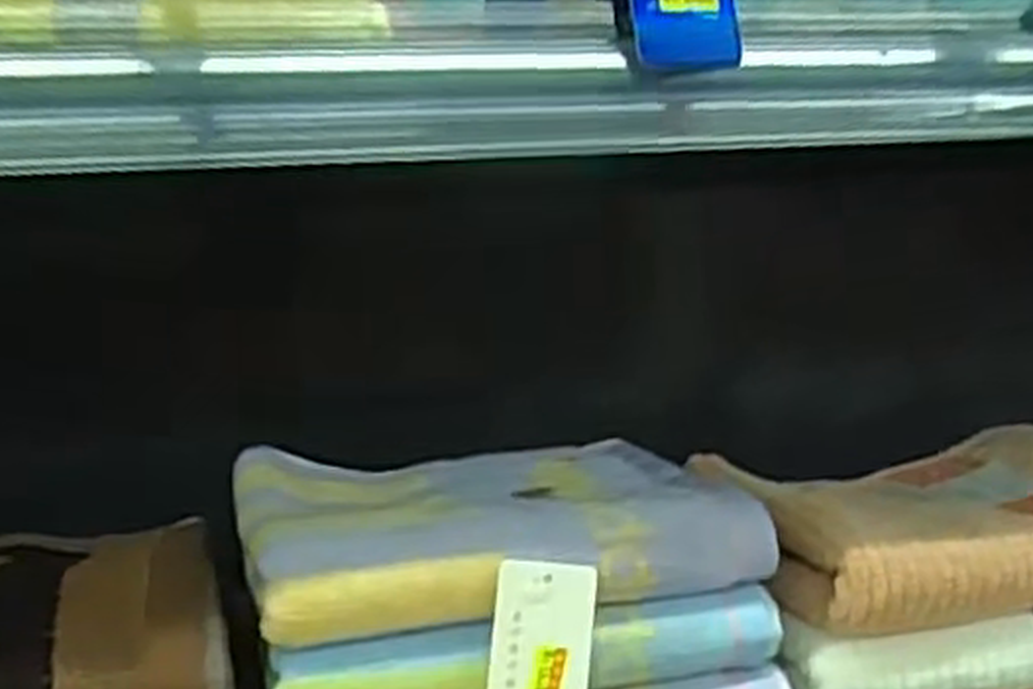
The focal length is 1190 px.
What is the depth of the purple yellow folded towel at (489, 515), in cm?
49.0
